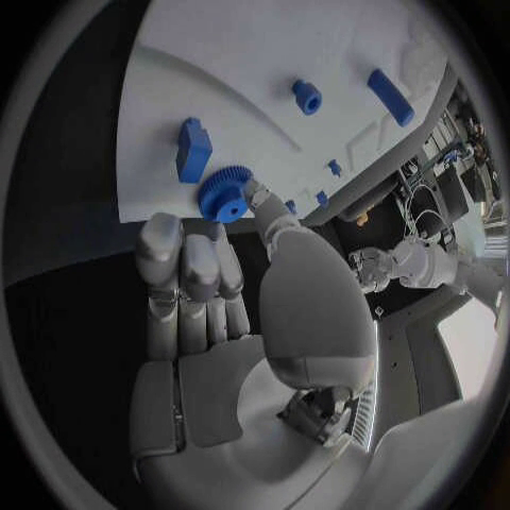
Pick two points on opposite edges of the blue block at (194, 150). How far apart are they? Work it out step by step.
Real size ≈ 3.0 cm
Edge pixels: (191, 184), (197, 120)
Size in the image = √((197 − 191)² + (184 − 120)²) = 64 px
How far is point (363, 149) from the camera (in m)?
0.15
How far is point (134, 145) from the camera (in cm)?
5.5
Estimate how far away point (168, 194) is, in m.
0.10
